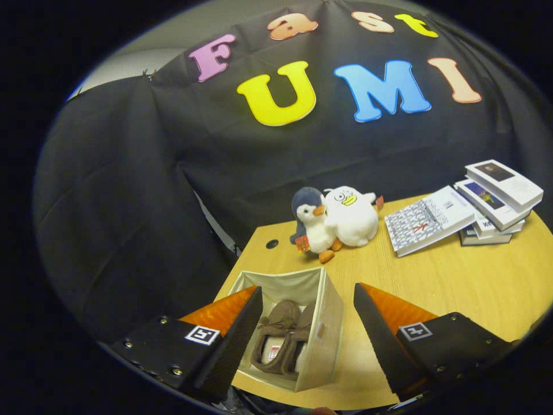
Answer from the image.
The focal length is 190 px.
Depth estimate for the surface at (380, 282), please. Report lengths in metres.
0.367 metres.

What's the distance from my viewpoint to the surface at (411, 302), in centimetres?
27.7 centimetres.

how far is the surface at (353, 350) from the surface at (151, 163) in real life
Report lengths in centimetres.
110.2 centimetres.

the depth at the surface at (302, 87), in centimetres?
60.9 centimetres.

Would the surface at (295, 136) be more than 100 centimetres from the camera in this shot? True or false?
False.

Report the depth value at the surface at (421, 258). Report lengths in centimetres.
35.1 centimetres.

